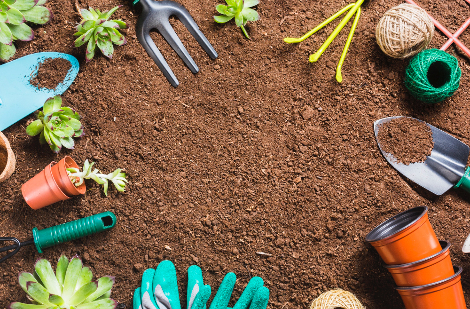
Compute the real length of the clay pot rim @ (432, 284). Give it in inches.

Roughly 3.4in at its longest.

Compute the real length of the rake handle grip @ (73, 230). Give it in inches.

Roughly 4.7in at its longest.

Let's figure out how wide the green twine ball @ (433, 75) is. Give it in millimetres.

Around 79mm, I'd say.

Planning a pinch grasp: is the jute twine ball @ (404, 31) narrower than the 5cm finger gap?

no

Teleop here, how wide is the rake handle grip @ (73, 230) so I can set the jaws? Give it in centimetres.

Close to 2.5cm.

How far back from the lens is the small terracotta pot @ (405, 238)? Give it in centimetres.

The depth is 44.6cm.

